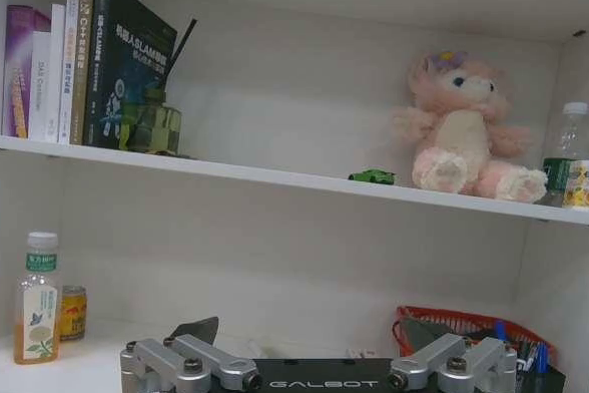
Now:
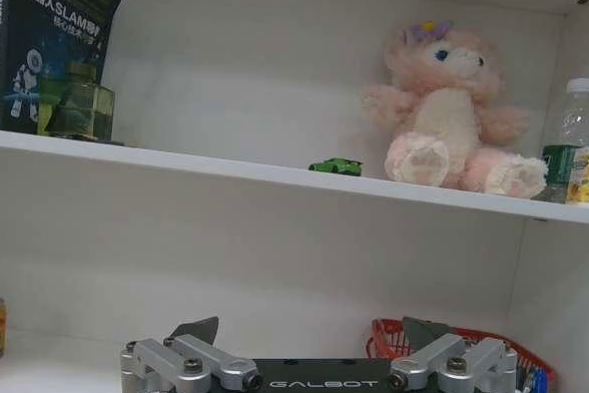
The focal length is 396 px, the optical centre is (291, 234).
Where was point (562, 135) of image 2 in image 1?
[559, 150]
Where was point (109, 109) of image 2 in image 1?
[178, 127]
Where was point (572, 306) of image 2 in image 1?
[568, 292]
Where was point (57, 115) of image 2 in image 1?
[135, 133]
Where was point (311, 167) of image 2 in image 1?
[350, 177]
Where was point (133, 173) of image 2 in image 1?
[189, 180]
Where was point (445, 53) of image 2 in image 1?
[461, 80]
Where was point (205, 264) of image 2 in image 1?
[251, 258]
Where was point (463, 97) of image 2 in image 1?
[476, 118]
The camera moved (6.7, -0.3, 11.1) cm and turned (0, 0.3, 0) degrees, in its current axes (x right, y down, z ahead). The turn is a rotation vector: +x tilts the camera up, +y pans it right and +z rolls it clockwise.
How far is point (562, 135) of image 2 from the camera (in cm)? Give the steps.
Same point in image 1: (559, 150)
Lens distortion: small
With the camera's turn undone = (559, 150) rotated by (0, -0.3, 0) degrees = (556, 150)
Shift in y = 150 - 135 = 15 px
Pixels from centre = 150 - 234 = -84 px
Depth = (focal length * move down - pixels from centre * move ahead) / shift = (396 * (-0.3) - (-84) * 11.1) / 15 = (-118.8 - (-932.4)) / 15 = 813.6 / 15 = 54.2 cm
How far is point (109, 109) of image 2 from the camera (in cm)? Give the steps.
Same point in image 1: (178, 127)
Lens distortion: small
With the camera's turn undone = (178, 127) rotated by (0, -0.3, 0) degrees = (176, 127)
Shift in x = 176 - 109 = 67 px
Pixels from centre = 176 - 291 = -115 px
Depth = (focal length * move right - pixels from centre * move ahead) / shift = (396 * 6.7 - (-115) * 11.1) / 67 = (2653.2 - (-1276.5)) / 67 = 3929.7 / 67 = 58.7 cm
